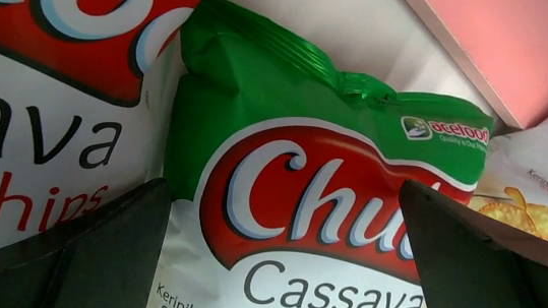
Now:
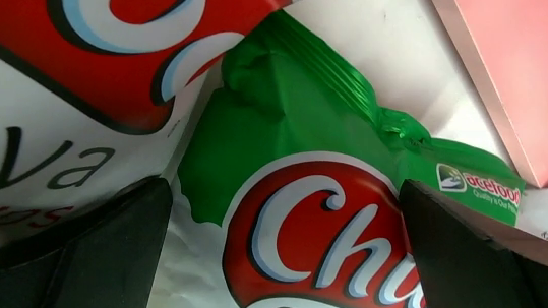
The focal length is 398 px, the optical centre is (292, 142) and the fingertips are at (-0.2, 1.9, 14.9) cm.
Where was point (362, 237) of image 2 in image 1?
[327, 189]
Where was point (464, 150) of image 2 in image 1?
[430, 100]
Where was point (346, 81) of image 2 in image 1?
[299, 52]
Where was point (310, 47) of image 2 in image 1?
[257, 25]
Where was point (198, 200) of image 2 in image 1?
[174, 179]
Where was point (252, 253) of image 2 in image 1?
[229, 218]
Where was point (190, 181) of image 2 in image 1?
[167, 165]
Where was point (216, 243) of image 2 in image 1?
[192, 216]
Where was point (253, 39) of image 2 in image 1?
[203, 25]
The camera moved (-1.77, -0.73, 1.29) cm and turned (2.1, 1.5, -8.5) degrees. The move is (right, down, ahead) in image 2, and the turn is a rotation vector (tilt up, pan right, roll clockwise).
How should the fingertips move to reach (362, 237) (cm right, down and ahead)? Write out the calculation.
Same point in image 1: (327, 189)
Lens distortion: small
With the camera's turn undone = (327, 189) rotated by (-2.1, -1.5, 8.5) degrees = (308, 208)
Parallax in x = 308 - 362 = -54 px
Pixels from centre = 308 - 292 = 16 px
Depth = (focal length * move right - pixels from centre * move ahead) / parallax = (398 * (-1.77) - 16 * 1.29) / (-54) = (-704.46 - 20.64) / (-54) = -725.1 / (-54) = 13.4 cm
Right of the camera = (x - centre x) * depth / focal length = (362 - 292) * 13.4 / 398 = 2.4 cm
Down from the camera = (y - centre y) * depth / focal length = (237 - 142) * 13.4 / 398 = 3.2 cm
From the fingertips = (right, down, depth) - fingertips = (2.4, 3.2, 13.4) - (-0.2, 1.9, 14.9) = (2.6, 1.3, -1.5) cm
Is that point where the fingertips would close? maybe
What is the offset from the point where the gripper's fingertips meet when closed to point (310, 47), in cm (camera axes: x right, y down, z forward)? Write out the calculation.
Same point in image 1: (257, 25)
Lens distortion: small
With the camera's turn undone = (257, 25) rotated by (-2.1, -1.5, 8.5) degrees = (263, 36)
Parallax in x = 263 - 310 = -47 px
Pixels from centre = 263 - 292 = -29 px
Depth = (focal length * move right - pixels from centre * move ahead) / parallax = (398 * (-1.77) - (-29) * 1.29) / (-47) = (-704.46 - (-37.41)) / (-47) = -667.05 / (-47) = 14.2 cm
Right of the camera = (x - centre x) * depth / focal length = (310 - 292) * 14.2 / 398 = 0.6 cm
Down from the camera = (y - centre y) * depth / focal length = (47 - 142) * 14.2 / 398 = -3.4 cm
From the fingertips = (right, down, depth) - fingertips = (0.6, -3.4, 14.2) - (-0.2, 1.9, 14.9) = (0.8, -5.3, -0.7) cm
Is that point where the fingertips would close? no
